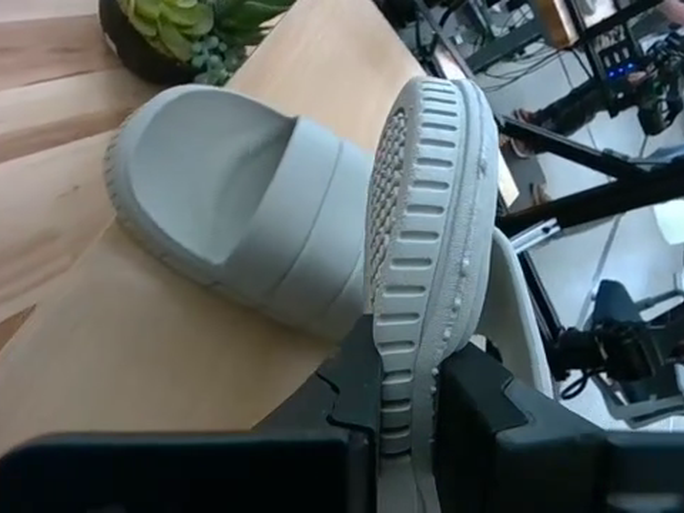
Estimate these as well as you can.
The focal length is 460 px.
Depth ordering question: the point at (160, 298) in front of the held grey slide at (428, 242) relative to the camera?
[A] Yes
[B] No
[B]
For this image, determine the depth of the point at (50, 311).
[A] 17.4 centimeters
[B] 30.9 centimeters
[A]
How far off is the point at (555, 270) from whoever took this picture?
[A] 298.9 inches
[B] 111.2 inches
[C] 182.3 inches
[B]
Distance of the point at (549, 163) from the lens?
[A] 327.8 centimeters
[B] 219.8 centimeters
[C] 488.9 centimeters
[A]
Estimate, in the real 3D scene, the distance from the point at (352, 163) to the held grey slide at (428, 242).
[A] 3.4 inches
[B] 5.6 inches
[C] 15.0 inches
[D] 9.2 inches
[B]
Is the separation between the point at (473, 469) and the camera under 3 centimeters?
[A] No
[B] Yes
[A]
